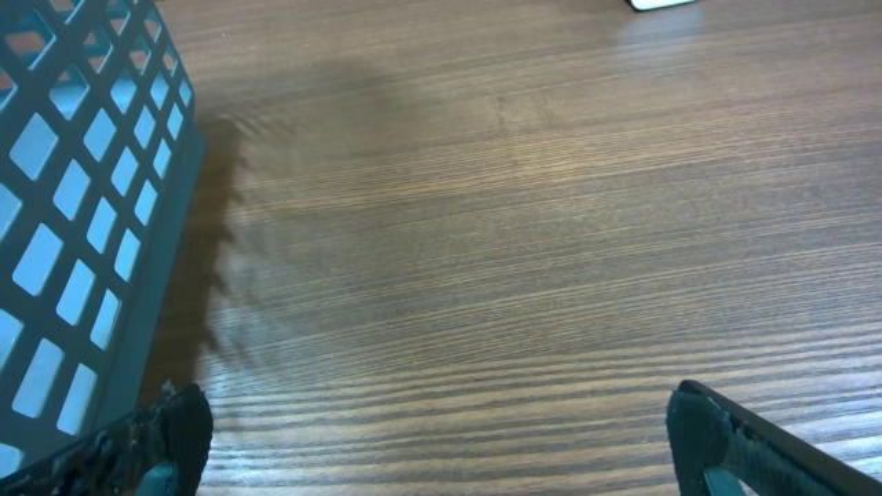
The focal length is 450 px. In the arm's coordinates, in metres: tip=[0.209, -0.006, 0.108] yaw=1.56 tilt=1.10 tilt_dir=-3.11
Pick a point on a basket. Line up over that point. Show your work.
Basket: pixel (83, 248)
Spot straight below the gripper: below the image
Gap right in the image ≈ -0.159 m
Gap up in the image ≈ 0.084 m
Image right, in the arm's axes = (cos(yaw), sin(yaw)) = (cos(1.56), sin(1.56)) = (0.011, 1.000)
Image up, in the arm's axes = (-sin(yaw), cos(yaw)) = (-1.000, 0.011)
Move = gap right × image right + gap up × image up = -0.159 × (0.011, 1.000) + 0.084 × (-1.000, 0.011) = (-0.086, -0.158) m
Target = tip + move = (0.209, -0.006) + (-0.086, -0.158) = (0.123, -0.164) m
Distance to move = √((-0.086)² + (-0.158)²) = 0.180 m
Lined up to begin with (within 0.02 m)? 0.180 ≥ 0.02, so no
